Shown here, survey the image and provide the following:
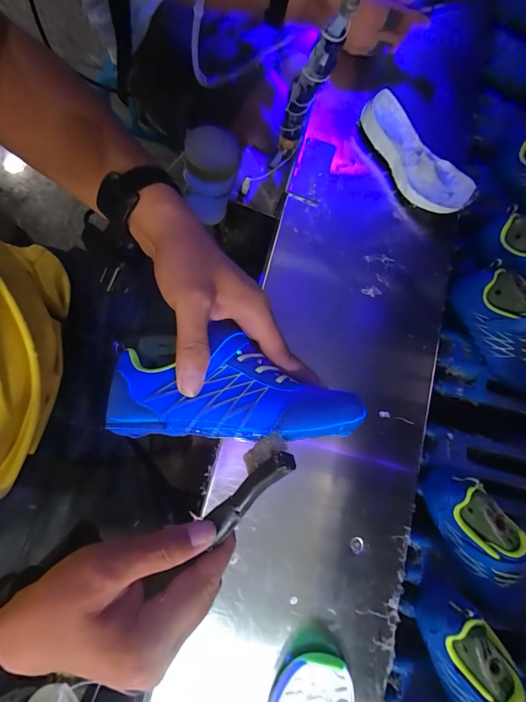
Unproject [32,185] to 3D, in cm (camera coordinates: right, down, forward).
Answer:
(-72.4, -52.1, 102.3)

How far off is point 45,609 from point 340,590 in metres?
0.290

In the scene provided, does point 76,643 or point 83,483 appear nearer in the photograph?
point 76,643

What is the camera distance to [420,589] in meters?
0.399

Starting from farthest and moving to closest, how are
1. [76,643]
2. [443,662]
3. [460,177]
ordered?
[460,177] → [443,662] → [76,643]

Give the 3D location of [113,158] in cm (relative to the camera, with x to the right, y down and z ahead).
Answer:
(-11.5, -14.8, 25.0)

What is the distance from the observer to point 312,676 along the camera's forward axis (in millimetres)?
325

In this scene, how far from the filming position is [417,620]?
39.3 centimetres

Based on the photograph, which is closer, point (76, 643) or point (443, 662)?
point (76, 643)

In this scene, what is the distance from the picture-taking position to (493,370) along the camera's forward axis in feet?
1.505

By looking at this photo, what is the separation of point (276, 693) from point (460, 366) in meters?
0.433

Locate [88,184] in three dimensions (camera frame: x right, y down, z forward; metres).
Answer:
(-0.141, -0.134, 0.263)

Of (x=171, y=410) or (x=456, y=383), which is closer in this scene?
(x=171, y=410)

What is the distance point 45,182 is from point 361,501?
1.247 m

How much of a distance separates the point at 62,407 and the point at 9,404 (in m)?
0.099

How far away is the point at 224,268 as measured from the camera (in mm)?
226

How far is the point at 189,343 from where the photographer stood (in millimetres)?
210

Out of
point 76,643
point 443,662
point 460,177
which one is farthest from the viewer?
point 460,177

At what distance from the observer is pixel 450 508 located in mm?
382

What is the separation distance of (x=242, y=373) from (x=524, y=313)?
1.254 ft

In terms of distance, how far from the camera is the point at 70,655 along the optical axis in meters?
0.175

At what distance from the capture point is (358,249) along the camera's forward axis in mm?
414

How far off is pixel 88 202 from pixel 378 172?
1.221ft
